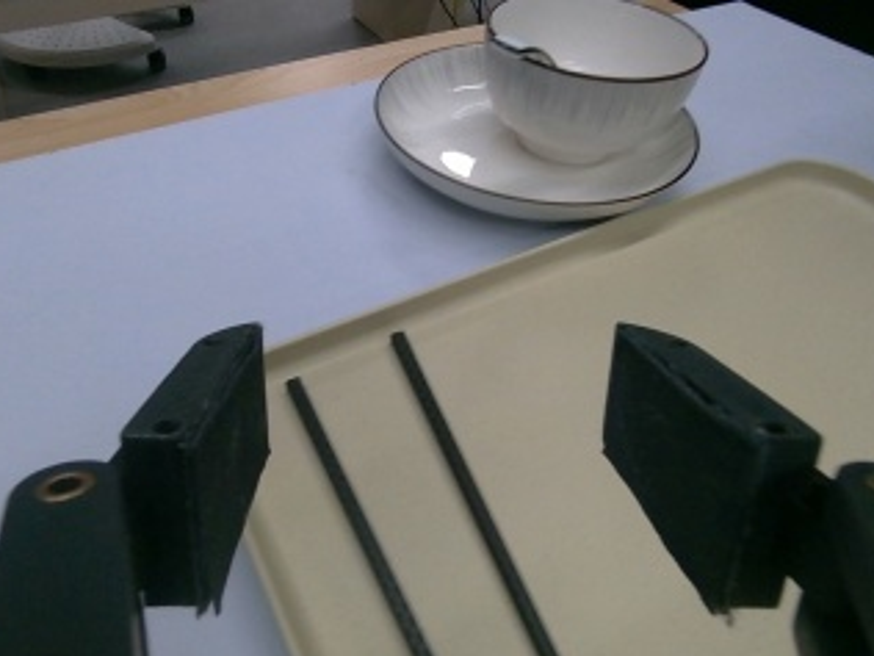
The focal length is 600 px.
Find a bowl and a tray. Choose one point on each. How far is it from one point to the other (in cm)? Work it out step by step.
Bowl: pixel (587, 42), depth ≈ 35.6 cm
Tray: pixel (789, 269), depth ≈ 29.6 cm
Offset across the image ≈ 16.2 cm
Depth offset = 35.6 - 29.6 = 6.0 cm
Total distance = sqrt(offset across the image^2 + depth offset^2) = sqrt(16.2^2 + 6.0^2) = 17.3 cm
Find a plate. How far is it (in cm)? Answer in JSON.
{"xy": [452, 145], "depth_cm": 35.7}
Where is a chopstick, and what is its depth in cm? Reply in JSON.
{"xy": [510, 574], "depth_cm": 19.1}
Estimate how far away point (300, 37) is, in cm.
184.7
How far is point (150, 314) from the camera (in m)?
0.27
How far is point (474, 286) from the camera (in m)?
0.27
